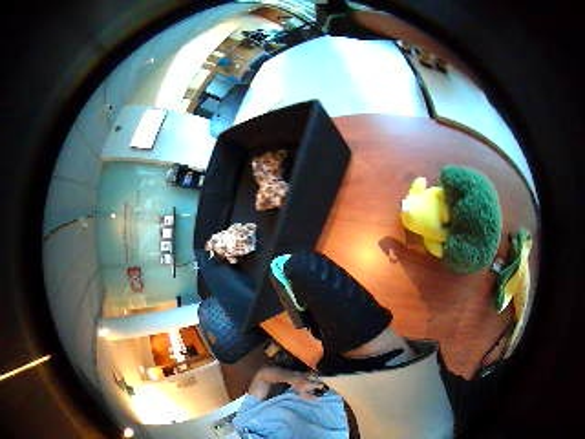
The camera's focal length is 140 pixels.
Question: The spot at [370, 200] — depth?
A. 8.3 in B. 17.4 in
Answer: A

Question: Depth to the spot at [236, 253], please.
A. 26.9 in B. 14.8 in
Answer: B

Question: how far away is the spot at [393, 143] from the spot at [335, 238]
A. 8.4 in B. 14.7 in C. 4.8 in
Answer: A

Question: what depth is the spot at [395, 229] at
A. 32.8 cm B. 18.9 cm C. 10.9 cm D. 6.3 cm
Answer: B

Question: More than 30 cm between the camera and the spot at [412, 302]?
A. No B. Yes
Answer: A

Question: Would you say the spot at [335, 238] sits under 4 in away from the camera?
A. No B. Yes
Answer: A

